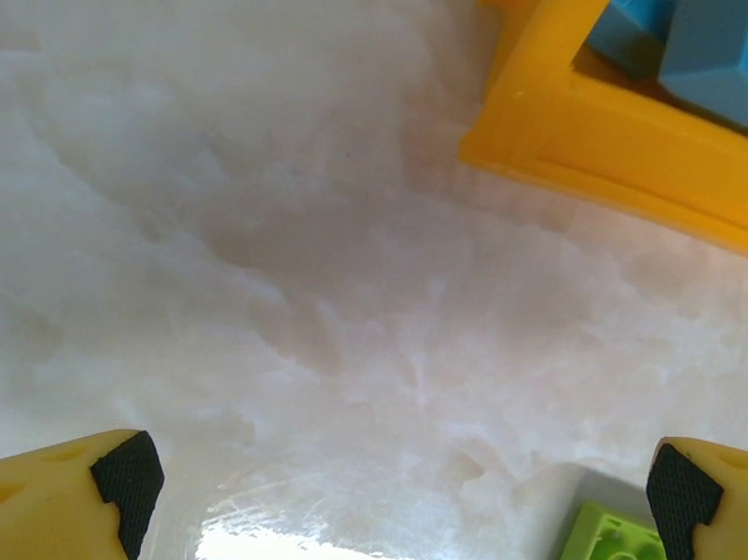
The TCP reaches the blue studded plastic brick located at (738, 57) after a tool-frame translation of 7.6 cm to the right, 6.7 cm up and 5.4 cm forward.
Compared with the jaws, the lime green brick located at (607, 545) is off to the right.
The remaining forward travel before the fingers are even with the lime green brick located at (607, 545) is 3.3 cm.
Relative to where the jaws point in the wrist view, the lime green brick located at (607, 545) is 7.0 cm down.
